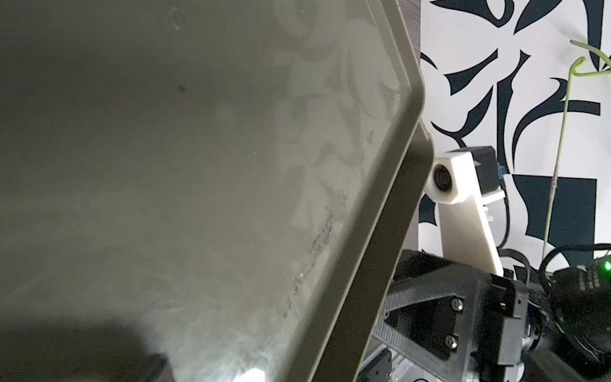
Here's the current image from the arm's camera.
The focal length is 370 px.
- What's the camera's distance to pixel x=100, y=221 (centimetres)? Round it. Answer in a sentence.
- Pixel x=100, y=221 is at a depth of 9 centimetres.
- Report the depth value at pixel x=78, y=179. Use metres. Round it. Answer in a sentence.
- Looking through the camera, pixel x=78, y=179 is about 0.08 metres away.
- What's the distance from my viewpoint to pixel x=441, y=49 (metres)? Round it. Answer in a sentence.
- The estimated depth of pixel x=441, y=49 from the camera is 0.72 metres.
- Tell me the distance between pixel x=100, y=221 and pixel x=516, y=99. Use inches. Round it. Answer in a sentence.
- A straight line from pixel x=100, y=221 to pixel x=516, y=99 would be 29 inches long.
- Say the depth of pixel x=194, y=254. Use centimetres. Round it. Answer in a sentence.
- The estimated depth of pixel x=194, y=254 from the camera is 10 centimetres.
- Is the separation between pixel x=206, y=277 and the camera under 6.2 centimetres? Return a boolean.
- false
